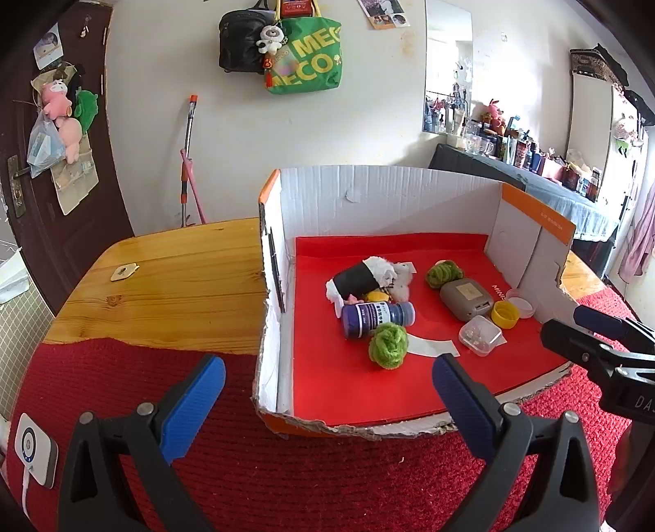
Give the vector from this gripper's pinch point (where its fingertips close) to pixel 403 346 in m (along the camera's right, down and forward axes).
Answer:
(0.053, 0.009, 0.036)

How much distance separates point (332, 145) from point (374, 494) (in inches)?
50.87

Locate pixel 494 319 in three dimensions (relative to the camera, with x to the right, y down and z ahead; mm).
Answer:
(159, 34, 200)

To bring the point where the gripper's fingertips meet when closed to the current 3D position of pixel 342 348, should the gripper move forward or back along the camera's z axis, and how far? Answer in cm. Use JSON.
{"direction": "forward", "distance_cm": 6.1}

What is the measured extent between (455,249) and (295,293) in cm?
21.2

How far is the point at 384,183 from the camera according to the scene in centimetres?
25.0

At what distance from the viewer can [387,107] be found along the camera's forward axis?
3.247ft

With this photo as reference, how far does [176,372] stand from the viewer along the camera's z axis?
0.560 ft

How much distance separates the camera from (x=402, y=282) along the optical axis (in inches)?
9.25

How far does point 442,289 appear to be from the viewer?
230mm

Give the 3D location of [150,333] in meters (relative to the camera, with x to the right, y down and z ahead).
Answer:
(-0.182, 0.050, 0.208)

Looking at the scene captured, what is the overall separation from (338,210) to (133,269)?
0.31 m

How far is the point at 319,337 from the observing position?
201 millimetres

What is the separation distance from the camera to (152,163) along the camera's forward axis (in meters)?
1.00

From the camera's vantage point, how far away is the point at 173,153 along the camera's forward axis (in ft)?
3.28

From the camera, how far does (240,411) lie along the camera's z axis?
0.497 ft

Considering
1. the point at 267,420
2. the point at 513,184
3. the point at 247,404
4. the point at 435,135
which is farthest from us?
the point at 435,135

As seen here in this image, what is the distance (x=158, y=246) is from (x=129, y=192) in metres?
1.25

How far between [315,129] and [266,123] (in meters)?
0.24

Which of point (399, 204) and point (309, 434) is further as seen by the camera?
point (399, 204)

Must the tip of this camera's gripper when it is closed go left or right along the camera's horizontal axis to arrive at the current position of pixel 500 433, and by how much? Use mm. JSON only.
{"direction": "right", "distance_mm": 52}

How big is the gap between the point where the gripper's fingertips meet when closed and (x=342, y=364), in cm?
5.5

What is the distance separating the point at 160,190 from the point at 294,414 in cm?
147.5

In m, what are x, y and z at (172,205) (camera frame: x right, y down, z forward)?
(-0.888, -0.450, 1.186)

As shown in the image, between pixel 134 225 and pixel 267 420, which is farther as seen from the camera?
pixel 134 225

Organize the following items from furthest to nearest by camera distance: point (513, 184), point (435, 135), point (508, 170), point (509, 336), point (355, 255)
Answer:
point (435, 135) > point (508, 170) > point (513, 184) > point (355, 255) > point (509, 336)
